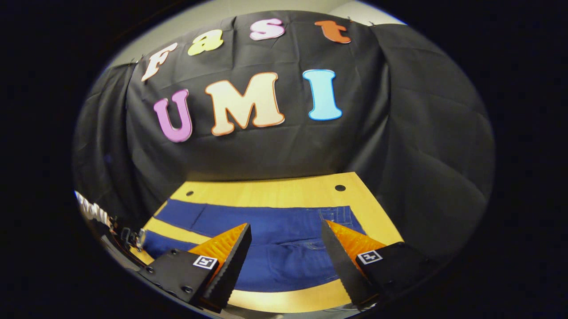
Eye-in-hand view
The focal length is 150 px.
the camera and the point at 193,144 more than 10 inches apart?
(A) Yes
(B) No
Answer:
A
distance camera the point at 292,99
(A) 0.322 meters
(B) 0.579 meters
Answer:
B
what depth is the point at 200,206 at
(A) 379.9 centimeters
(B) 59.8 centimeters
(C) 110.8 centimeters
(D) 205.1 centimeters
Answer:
B
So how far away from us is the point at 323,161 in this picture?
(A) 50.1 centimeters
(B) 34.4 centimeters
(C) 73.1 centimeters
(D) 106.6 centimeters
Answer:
C
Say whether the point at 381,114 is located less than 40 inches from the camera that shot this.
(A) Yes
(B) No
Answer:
A
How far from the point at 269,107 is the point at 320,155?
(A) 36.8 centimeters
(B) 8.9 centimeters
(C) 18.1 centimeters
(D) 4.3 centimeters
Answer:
A
